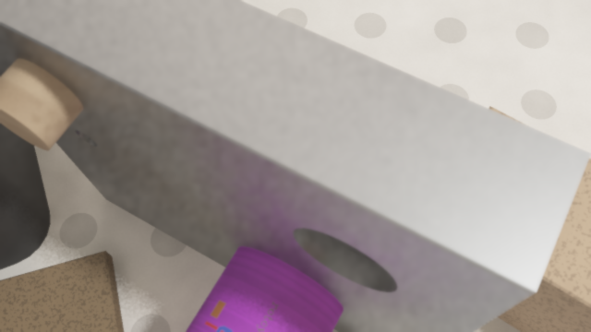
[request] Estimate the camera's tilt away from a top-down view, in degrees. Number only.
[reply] 25
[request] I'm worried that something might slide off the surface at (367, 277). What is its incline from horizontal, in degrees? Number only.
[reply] 26
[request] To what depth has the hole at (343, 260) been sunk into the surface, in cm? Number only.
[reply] 0.8
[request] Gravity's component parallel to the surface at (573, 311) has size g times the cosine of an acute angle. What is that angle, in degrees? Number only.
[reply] 0
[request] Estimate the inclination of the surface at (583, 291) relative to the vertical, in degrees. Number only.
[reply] 90
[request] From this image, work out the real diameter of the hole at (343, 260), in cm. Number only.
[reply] 3.0
